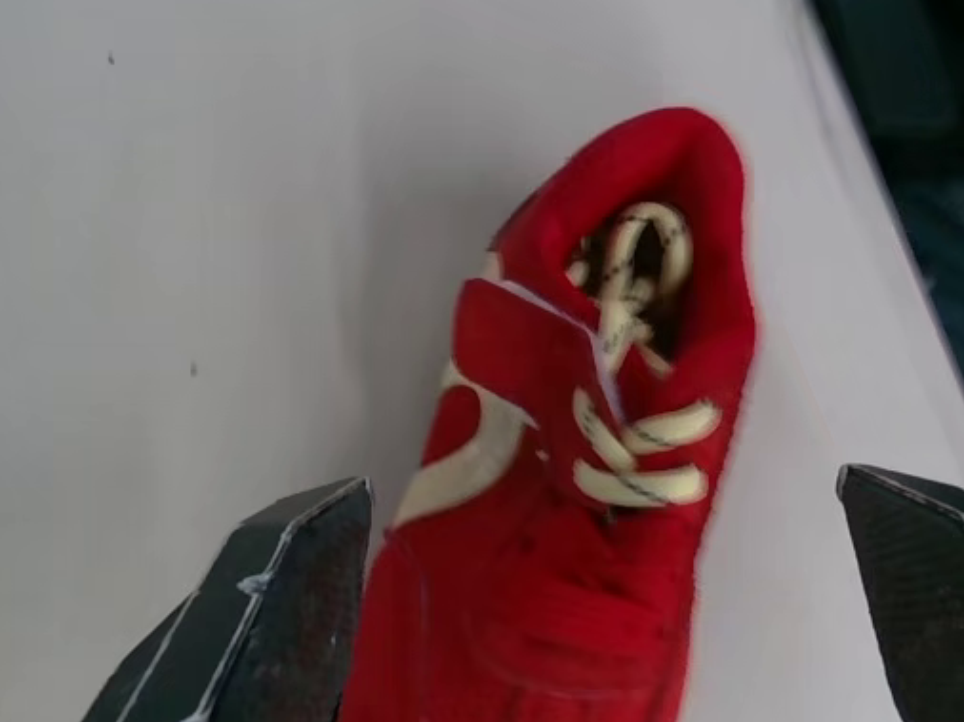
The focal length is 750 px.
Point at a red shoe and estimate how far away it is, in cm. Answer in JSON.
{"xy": [513, 696], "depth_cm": 12.1}
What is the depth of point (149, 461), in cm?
15.9
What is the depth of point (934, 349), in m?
0.224
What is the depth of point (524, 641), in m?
0.122
